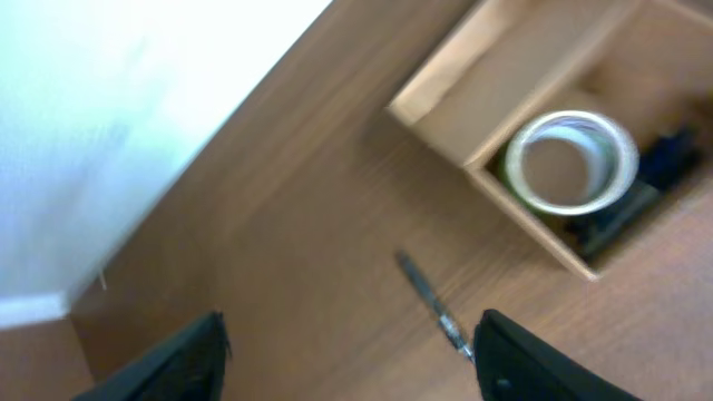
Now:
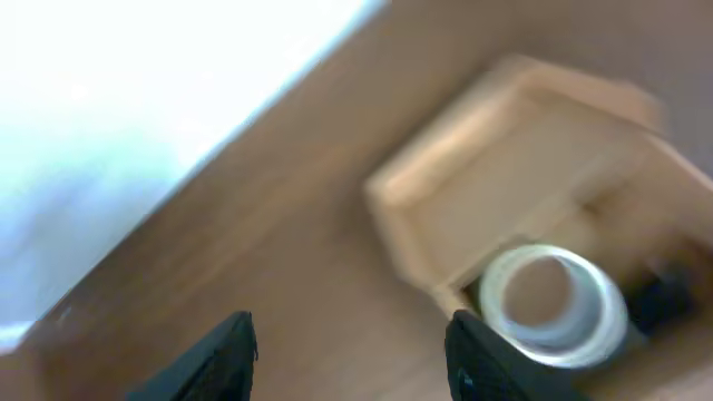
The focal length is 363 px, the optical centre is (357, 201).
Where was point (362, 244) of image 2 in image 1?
[383, 165]
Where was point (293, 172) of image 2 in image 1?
[309, 113]
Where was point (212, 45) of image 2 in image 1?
out of view
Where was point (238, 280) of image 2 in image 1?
[266, 223]
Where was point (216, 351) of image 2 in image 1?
on the gripper
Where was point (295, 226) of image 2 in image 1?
[317, 162]
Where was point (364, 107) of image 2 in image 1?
[371, 43]
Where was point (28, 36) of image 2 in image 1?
out of view
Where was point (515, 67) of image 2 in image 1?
out of view
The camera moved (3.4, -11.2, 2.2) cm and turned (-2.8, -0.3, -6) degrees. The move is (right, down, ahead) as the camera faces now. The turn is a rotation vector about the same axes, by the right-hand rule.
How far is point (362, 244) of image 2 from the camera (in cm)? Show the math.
Match in image 1: (383, 165)
Lens distortion: small
Corrected for the turn = (383, 165) rotated by (2.8, 0.3, 6) degrees = (390, 150)
Shift in y = 150 - 244 = -94 px
Pixels from centre = 150 - 201 = -51 px
Depth = (focal length * move down - pixels from centre * move ahead) / shift = (363 * (-11.2) - (-51) * 2.2) / (-94) = (-4065.6 - (-112.2)) / (-94) = -3953.4 / (-94) = 42.1 cm
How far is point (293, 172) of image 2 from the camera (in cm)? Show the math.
Match in image 1: (309, 113)
Lens distortion: small
Corrected for the turn = (309, 113) rotated by (2.8, 0.3, 6) degrees = (321, 90)
Shift in y = 90 - 172 = -82 px
Pixels from centre = 90 - 201 = -111 px
Depth = (focal length * move down - pixels from centre * move ahead) / shift = (363 * (-11.2) - (-111) * 2.2) / (-82) = (-4065.6 - (-244.2)) / (-82) = -3821.4 / (-82) = 46.6 cm
